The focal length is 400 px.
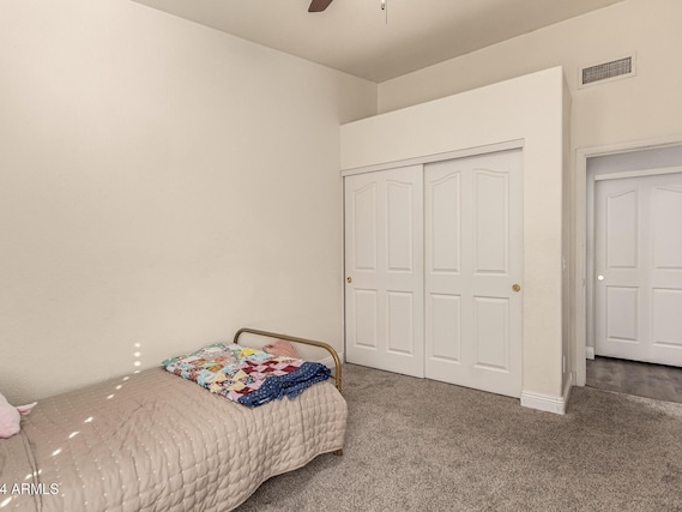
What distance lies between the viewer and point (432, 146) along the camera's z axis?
345 cm

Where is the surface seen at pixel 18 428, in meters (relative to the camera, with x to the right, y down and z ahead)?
(-1.44, 0.77, 1.87)

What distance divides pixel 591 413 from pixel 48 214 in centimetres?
380

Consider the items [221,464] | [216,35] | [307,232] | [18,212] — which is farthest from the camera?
[307,232]

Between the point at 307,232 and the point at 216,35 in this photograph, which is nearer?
the point at 216,35

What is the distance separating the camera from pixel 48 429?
1892 millimetres

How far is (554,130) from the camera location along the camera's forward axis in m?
2.81

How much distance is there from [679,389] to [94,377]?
4.51 m

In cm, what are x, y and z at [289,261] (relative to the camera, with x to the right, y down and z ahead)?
(-46, 5, 368)

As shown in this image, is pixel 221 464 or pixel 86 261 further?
pixel 86 261

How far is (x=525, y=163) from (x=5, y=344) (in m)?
3.50

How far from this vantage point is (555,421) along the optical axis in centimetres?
270

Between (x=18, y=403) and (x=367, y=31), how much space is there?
11.4 ft

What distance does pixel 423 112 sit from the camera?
3.50 meters

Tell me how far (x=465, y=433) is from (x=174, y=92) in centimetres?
310

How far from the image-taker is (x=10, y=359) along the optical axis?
2332 millimetres

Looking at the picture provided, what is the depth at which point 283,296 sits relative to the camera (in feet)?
11.9

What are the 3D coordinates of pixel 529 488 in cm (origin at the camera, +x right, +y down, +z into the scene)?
(95, 117, 199)

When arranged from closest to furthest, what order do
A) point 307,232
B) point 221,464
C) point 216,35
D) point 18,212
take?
1. point 221,464
2. point 18,212
3. point 216,35
4. point 307,232

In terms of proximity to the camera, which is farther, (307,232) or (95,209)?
(307,232)

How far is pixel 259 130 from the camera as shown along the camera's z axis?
3.44 meters

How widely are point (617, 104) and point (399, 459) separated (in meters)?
3.01

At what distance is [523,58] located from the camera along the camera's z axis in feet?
11.2
